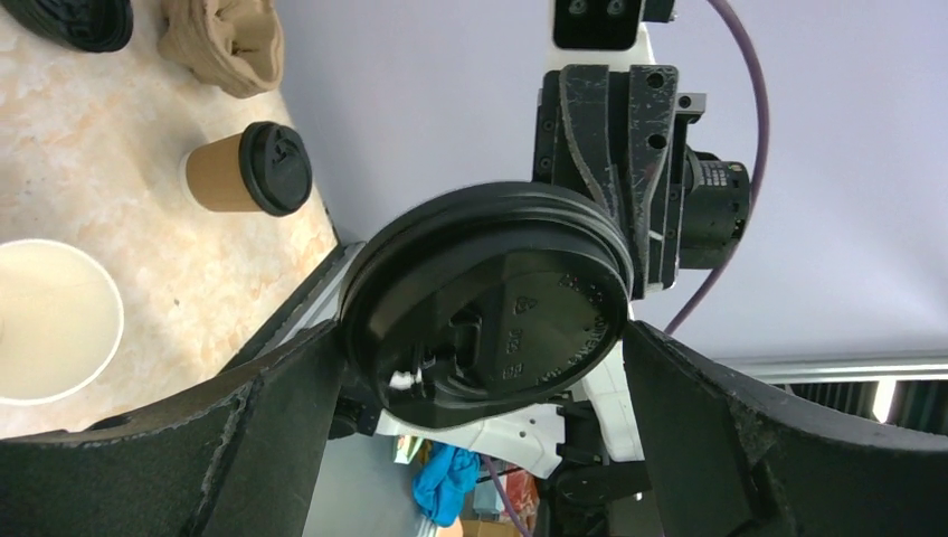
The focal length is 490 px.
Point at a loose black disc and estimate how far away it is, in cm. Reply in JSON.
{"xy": [68, 22], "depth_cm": 35.5}
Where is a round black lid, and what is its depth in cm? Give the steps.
Pixel: (493, 314)
Edge pixels: (342, 343), (629, 256)
Apparent span = sqrt((629 - 342)^2 + (343 - 256)^2) = 300 px
Actual span ≈ 8.3 cm
Depth = focal length * actual span / apparent span = 490 * 8.3 / 300 = 13.6 cm
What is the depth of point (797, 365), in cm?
75.4
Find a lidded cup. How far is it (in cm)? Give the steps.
Pixel: (240, 170)
Edge pixels: (249, 125), (249, 212)
Apparent span = 212 - 125 = 87 px
Actual span ≈ 7.8 cm
Depth = focal length * actual span / apparent span = 490 * 7.8 / 87 = 43.9 cm
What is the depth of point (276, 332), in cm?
57.8
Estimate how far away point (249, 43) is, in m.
0.498
